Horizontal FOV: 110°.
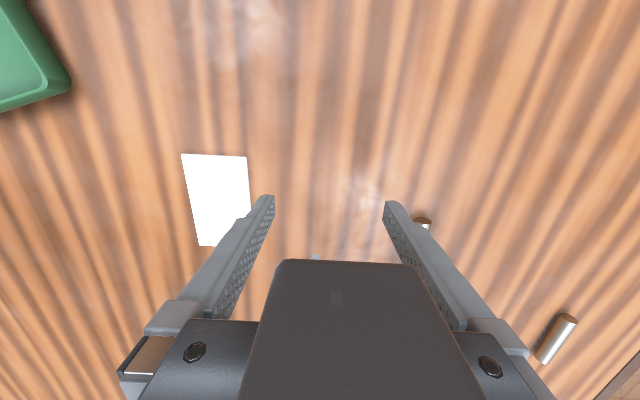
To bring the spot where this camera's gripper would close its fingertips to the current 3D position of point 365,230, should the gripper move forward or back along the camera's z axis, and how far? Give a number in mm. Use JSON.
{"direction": "forward", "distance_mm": 66}

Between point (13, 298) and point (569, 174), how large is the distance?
2.104 feet

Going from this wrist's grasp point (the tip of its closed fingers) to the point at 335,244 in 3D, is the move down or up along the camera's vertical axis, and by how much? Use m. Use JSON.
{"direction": "down", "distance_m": 0.042}

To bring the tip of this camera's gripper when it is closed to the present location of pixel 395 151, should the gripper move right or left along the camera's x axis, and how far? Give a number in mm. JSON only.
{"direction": "right", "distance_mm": 61}

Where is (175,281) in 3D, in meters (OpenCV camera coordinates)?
(-0.173, 0.097, 0.269)

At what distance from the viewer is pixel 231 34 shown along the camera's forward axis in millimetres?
169

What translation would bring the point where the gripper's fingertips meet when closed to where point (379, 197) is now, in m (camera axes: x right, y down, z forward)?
(0.051, -0.008, 0.051)

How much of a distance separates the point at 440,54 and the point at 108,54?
257 millimetres

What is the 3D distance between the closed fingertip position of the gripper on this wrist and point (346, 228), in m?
0.073

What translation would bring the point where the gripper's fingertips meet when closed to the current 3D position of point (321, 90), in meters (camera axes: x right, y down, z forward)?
(-0.006, -0.095, 0.015)

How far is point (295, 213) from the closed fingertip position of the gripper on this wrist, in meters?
0.069

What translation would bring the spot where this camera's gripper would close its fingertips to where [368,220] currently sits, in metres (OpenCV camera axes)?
(0.043, 0.015, 0.062)

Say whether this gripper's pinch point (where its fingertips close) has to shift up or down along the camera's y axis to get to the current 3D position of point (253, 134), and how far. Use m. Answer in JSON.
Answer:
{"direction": "up", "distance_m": 0.063}

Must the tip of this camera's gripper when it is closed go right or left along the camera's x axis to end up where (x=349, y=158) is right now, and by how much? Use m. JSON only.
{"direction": "right", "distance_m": 0.020}

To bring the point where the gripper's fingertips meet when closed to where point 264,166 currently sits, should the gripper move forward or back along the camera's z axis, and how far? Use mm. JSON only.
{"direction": "forward", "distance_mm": 41}

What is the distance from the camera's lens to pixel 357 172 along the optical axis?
0.210 meters

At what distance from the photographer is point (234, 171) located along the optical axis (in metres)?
0.209

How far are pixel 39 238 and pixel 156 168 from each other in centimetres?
17.5

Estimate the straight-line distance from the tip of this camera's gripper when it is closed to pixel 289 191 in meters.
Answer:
0.064

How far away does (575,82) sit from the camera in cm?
17.7
